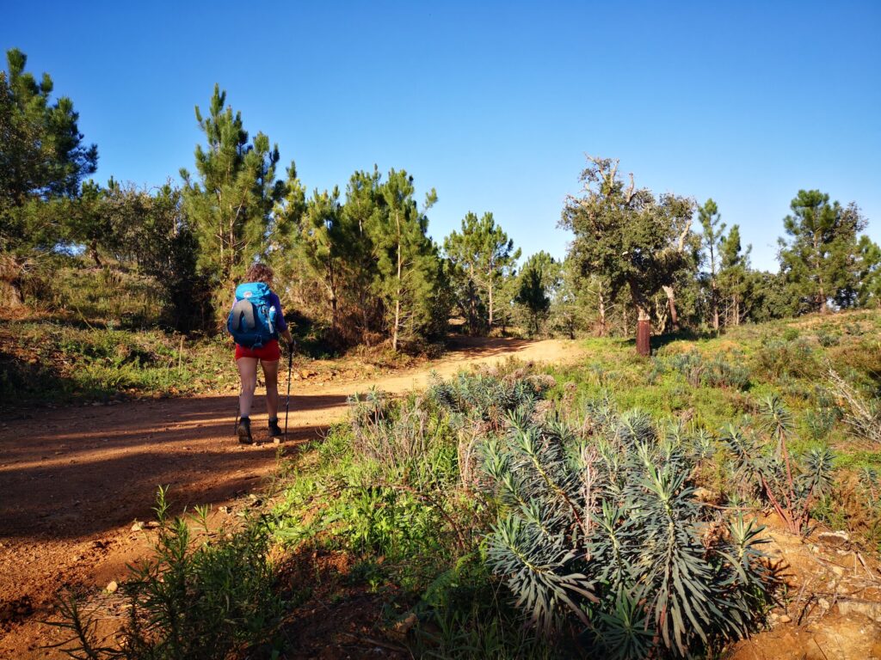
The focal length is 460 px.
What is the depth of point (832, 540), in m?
2.740
